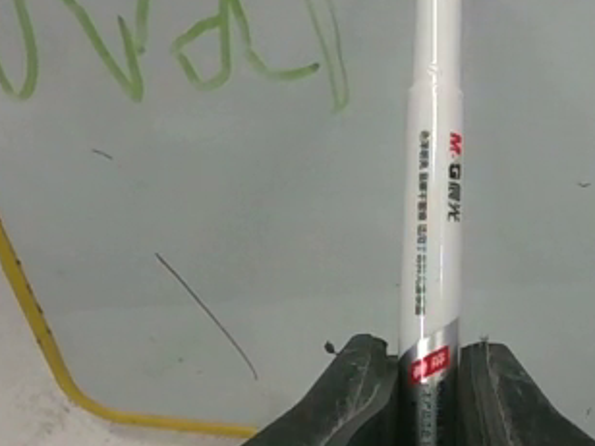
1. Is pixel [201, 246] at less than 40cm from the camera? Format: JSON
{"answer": true}
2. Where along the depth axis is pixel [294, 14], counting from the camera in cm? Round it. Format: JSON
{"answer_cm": 19}
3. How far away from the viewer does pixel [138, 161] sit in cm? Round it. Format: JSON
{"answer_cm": 23}
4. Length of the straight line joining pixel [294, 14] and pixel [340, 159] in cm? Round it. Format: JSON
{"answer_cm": 4}
